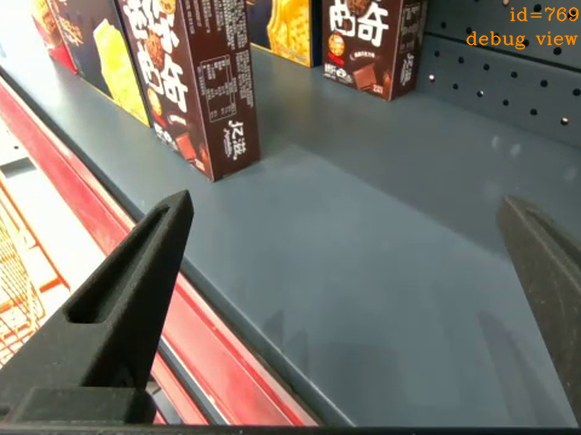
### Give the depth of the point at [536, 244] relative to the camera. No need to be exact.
4 inches.

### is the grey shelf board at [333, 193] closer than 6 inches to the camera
No.

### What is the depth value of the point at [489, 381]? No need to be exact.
7 inches.

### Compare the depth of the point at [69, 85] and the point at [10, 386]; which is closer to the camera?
The point at [10, 386].

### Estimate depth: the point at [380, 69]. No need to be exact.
15 inches.

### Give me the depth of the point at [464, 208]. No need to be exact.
11 inches.

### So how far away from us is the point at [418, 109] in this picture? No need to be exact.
15 inches.

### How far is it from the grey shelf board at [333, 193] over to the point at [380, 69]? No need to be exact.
7 inches.

